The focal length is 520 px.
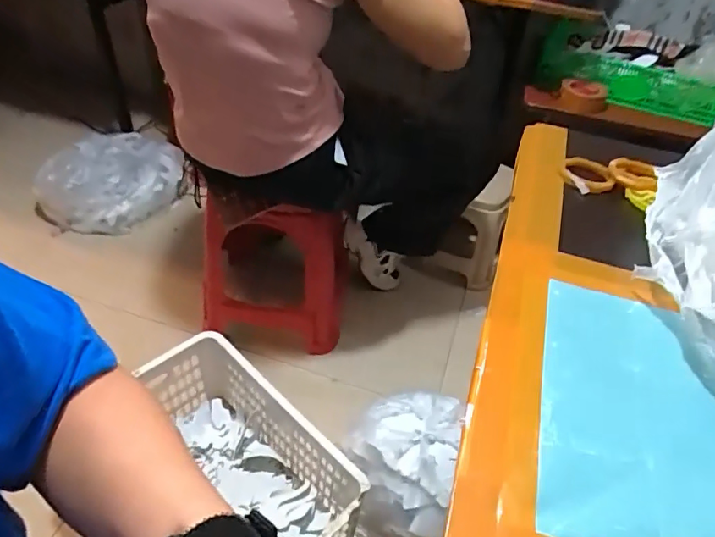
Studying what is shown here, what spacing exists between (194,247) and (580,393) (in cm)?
134.4

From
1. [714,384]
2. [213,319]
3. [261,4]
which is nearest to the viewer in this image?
[714,384]

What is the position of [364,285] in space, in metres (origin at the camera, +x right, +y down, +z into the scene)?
(0.020, 0.050, 1.479)

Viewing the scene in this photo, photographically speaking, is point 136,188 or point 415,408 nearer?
point 415,408

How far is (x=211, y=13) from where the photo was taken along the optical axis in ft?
2.492

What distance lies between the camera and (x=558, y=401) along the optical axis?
349mm

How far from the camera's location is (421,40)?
892 millimetres

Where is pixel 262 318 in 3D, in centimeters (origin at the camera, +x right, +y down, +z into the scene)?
(-22.3, 11.9, 122.5)

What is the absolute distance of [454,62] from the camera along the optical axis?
0.950 m

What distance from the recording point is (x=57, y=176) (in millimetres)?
1492

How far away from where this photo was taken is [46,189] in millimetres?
1499

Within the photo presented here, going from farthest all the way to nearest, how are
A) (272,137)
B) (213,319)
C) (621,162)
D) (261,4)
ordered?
(213,319) > (272,137) > (261,4) > (621,162)

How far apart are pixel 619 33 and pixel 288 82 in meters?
1.042

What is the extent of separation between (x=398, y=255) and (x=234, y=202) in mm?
517

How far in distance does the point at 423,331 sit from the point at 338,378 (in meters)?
0.279

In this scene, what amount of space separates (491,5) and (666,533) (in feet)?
4.049

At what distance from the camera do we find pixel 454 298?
1526 mm

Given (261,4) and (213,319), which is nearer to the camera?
(261,4)

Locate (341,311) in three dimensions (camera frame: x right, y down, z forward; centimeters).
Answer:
(-4.7, 12.6, 152.6)

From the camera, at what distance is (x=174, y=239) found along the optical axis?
1.563 m

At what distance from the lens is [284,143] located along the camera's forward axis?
870mm

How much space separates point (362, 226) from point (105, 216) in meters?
0.771

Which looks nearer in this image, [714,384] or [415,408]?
[714,384]
